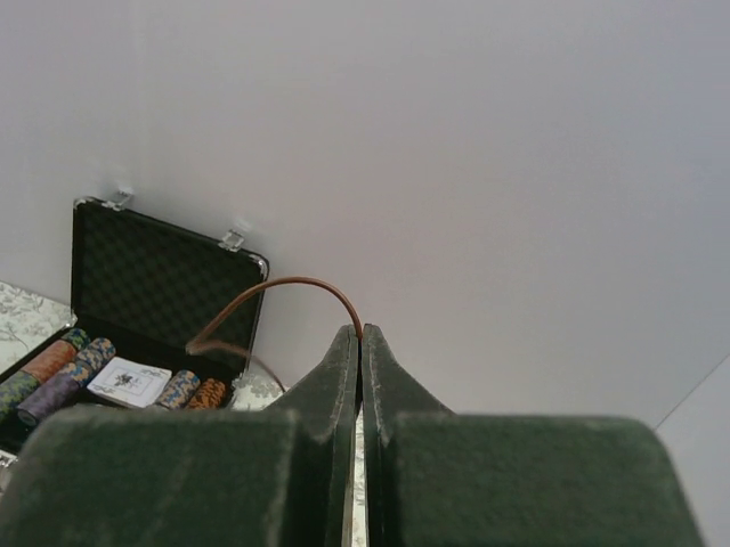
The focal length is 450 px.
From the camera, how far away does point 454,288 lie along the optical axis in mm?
614

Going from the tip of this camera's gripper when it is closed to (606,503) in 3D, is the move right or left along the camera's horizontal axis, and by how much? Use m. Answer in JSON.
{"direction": "right", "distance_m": 0.018}

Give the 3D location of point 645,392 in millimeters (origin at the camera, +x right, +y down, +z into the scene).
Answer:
(397, 162, 630)

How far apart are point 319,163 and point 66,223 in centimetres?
44.3

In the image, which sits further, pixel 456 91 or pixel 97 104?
pixel 97 104

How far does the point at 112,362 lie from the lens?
677 millimetres

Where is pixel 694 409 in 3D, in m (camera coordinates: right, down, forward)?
(0.443, 0.177, 0.597)

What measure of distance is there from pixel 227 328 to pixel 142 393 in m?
0.150

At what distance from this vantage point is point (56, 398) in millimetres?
599

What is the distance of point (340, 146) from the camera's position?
1.799 ft

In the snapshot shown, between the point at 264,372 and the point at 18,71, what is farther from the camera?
the point at 264,372

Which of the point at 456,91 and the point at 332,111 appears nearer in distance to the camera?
the point at 456,91

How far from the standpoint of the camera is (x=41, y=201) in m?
0.691

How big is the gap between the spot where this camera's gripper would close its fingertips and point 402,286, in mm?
486

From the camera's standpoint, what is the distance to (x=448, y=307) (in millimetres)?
631

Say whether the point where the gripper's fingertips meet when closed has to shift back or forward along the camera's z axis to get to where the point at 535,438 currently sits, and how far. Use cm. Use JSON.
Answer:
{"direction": "back", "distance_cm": 11.6}

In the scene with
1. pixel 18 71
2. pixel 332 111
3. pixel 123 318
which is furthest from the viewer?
pixel 123 318

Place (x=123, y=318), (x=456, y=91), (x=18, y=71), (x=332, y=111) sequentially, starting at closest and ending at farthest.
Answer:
1. (x=456, y=91)
2. (x=332, y=111)
3. (x=18, y=71)
4. (x=123, y=318)

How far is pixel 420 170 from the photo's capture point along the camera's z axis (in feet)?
1.776

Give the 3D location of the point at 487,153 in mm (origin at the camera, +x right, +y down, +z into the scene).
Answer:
(140, -144, 513)

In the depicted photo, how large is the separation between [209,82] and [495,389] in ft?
1.919

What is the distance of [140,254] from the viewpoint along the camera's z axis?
661 millimetres

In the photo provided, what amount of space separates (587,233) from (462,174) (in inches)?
6.54

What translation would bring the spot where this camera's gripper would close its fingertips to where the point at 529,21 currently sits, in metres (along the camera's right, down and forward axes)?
(0.164, -0.273, 0.289)

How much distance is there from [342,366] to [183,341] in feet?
2.184

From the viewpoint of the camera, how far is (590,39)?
434 mm

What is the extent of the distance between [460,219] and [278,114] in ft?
0.847
